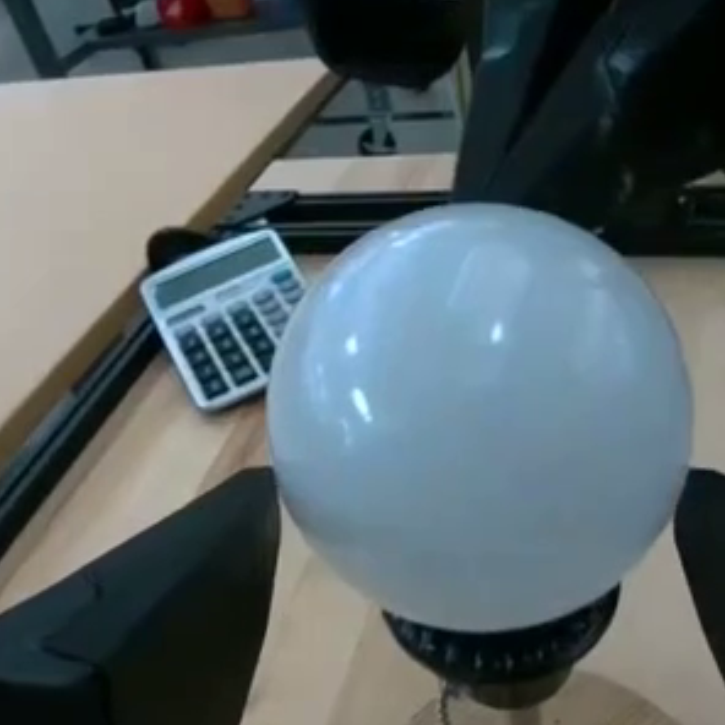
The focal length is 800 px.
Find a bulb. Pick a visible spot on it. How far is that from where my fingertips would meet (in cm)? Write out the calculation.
Where the fingertips would meet: pixel (482, 502), depth ≈ 11.0 cm
Bulb: pixel (476, 417), depth ≈ 9.3 cm
Forward = object depth - fingertip depth = 9.3 - 11.0 = -1.7 cm
Right of the fingertips ≈ -0.2 cm
Down from the fingertips ≈ -1.3 cm
Straight-line distance = sqrt(forward^2 + right^2 + down^2) = sqrt((-1.7)^2 + (-0.2)^2 + (-1.3)^2) = 2.1 cm
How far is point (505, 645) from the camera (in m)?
0.159
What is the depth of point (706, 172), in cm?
16.7
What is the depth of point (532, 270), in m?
0.099
